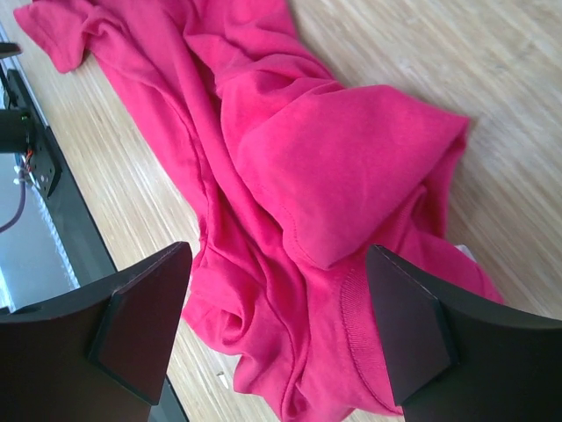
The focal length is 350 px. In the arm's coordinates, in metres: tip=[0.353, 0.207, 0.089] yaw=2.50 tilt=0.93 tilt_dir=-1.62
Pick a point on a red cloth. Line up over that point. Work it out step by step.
Red cloth: pixel (301, 170)
Where the gripper would land: (311, 240)
Error right in the image: about -0.008 m
Error up in the image: about 0.034 m
Image right, in the arm's axes = (cos(yaw), sin(yaw)) = (cos(2.50), sin(2.50)) = (-0.801, 0.598)
Image up, in the arm's axes = (-sin(yaw), cos(yaw)) = (-0.598, -0.801)
Move = error right * image right + error up * image up = -0.008 * (-0.801, 0.598) + 0.034 * (-0.598, -0.801) = (-0.014, -0.032) m
Target = tip + move = (0.353, 0.207) + (-0.014, -0.032) = (0.339, 0.175) m
Distance to move = sqrt((-0.014)^2 + (-0.032)^2) = 0.035 m
Lined up to begin with (within 0.02 m)? 0.035 >= 0.02, so no
